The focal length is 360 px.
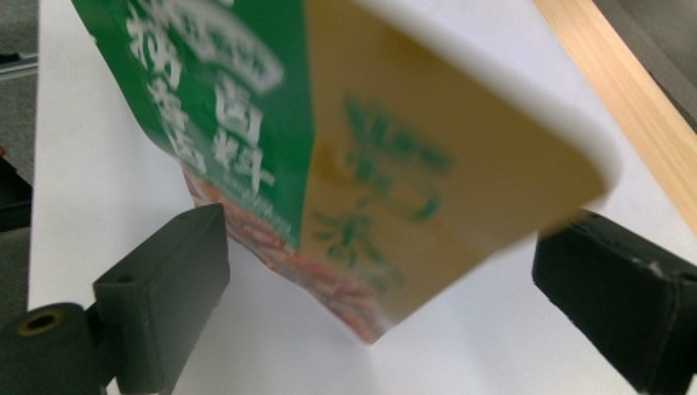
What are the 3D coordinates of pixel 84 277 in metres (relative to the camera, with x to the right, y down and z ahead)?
(-0.189, 0.058, 0.254)

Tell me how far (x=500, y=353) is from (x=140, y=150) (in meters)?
0.320

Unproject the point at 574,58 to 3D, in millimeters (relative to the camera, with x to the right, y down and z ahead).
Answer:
(233, -142, 364)

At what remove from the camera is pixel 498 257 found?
27.7 centimetres

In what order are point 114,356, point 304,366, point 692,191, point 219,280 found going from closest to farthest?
point 114,356 → point 219,280 → point 304,366 → point 692,191

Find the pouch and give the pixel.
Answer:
(329,165)

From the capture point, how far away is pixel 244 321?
0.248 meters

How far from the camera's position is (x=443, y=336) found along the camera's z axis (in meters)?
0.252

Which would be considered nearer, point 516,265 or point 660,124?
point 516,265

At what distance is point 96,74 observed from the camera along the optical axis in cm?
32.4

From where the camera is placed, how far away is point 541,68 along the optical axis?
35.9 cm

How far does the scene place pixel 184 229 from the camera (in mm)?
78

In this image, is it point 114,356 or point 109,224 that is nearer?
point 114,356

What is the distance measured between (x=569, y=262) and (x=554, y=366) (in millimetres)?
219

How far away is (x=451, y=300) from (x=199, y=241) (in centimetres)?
22.3

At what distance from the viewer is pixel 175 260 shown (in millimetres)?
69

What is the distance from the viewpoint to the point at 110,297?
5.9 cm

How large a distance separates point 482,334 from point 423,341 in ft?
0.142
